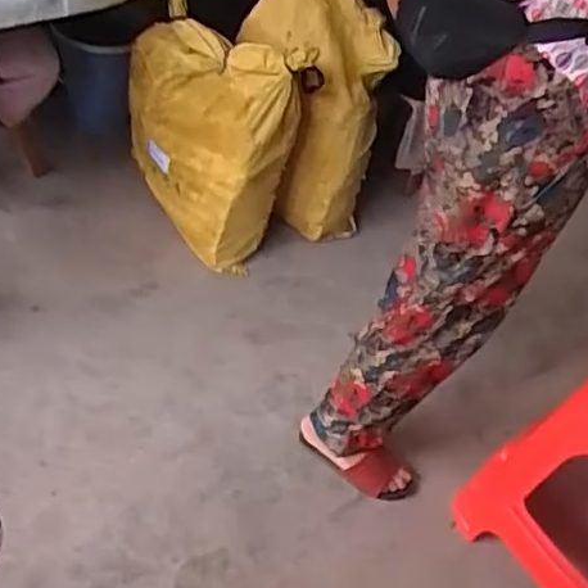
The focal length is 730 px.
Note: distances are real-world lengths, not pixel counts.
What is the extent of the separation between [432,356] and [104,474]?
0.623 m

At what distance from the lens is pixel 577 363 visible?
1.773 meters

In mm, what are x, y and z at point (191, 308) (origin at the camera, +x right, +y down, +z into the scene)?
(-225, 33, 1608)

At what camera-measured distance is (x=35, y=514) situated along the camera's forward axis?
49.33 inches

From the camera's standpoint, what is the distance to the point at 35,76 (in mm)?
1504

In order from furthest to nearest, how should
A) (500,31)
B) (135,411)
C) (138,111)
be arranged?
(138,111) → (135,411) → (500,31)

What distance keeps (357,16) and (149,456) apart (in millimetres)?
990

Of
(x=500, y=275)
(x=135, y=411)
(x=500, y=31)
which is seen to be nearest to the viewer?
(x=500, y=31)

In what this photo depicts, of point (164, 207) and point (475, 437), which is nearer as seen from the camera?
point (475, 437)

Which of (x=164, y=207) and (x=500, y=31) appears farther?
(x=164, y=207)

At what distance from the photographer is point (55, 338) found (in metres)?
1.497

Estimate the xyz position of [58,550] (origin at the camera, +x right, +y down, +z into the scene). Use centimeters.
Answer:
(-40.4, 44.0, 123.7)

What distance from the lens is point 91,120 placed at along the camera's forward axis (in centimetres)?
179.5

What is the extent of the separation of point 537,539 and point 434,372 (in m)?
0.355

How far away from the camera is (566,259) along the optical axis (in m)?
1.885

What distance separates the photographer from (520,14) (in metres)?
0.794

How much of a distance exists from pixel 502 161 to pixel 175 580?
84.1 cm

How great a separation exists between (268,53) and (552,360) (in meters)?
0.974

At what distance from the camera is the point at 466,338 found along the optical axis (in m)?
1.125

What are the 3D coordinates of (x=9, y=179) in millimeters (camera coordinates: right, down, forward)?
(-702, -283, 1811)

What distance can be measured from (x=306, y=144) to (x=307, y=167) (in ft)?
0.176

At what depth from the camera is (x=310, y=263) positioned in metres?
1.808

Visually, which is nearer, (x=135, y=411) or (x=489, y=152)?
(x=489, y=152)
